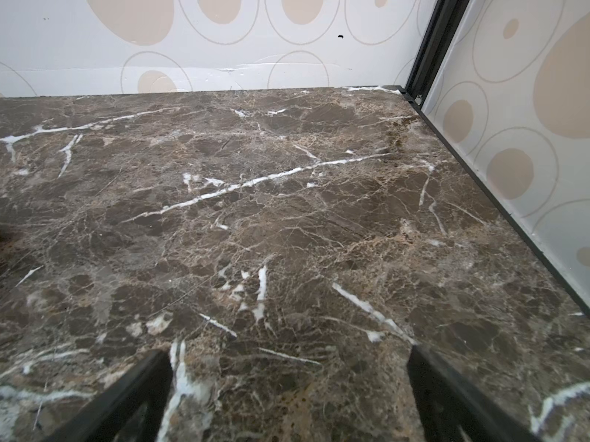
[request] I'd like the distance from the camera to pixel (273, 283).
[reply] 18.6 cm
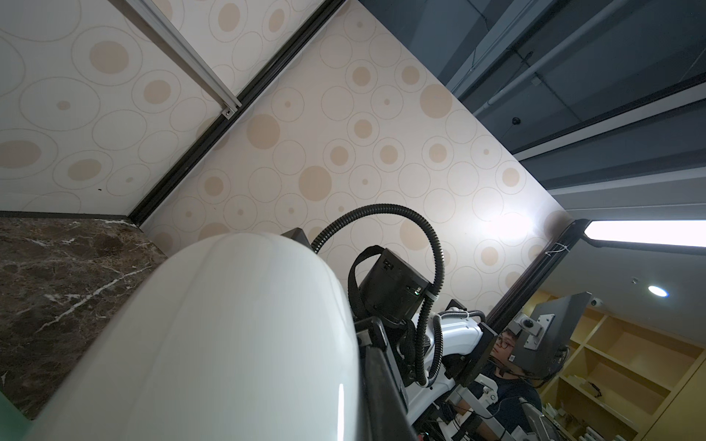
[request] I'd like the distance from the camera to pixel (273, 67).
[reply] 75.0 cm
